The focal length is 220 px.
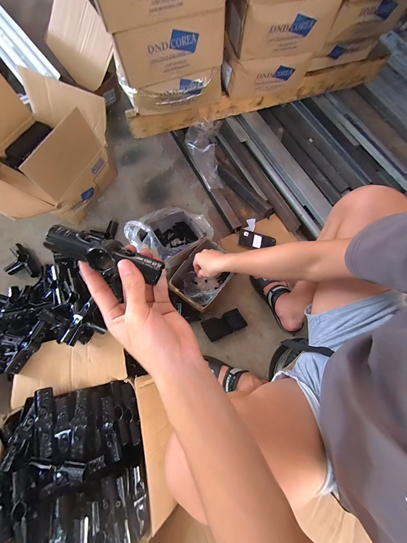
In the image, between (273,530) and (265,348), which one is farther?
(265,348)

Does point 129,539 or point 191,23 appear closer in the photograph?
point 129,539

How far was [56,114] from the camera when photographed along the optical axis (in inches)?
29.98

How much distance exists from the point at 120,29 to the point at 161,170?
0.42m

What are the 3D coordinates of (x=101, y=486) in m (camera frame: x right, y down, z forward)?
(-0.209, 0.441, 0.444)

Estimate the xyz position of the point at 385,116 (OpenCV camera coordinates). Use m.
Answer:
(0.950, -0.806, 1.128)

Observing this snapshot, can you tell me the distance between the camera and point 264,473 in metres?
0.22

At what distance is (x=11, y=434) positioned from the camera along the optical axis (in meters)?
0.47

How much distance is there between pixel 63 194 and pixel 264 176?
0.76 m

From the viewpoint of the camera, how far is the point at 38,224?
0.80 meters

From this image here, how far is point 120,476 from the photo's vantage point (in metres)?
0.46

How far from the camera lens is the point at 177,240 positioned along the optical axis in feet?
2.71

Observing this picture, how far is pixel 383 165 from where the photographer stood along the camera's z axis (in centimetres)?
92.7

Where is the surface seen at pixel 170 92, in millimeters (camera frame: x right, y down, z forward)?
(-112, -618, 748)

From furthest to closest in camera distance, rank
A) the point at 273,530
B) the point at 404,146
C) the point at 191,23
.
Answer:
the point at 404,146
the point at 191,23
the point at 273,530

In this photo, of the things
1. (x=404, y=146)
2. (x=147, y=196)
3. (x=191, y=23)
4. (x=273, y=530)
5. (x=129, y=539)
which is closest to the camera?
(x=273, y=530)

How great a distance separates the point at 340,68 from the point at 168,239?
1.05 m

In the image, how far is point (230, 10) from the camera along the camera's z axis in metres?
0.72

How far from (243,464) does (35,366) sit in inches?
21.96

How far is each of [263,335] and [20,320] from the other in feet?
2.37

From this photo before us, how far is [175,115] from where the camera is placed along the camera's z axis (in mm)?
861

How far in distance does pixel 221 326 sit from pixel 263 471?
483 mm

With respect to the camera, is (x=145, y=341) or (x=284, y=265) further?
(x=284, y=265)
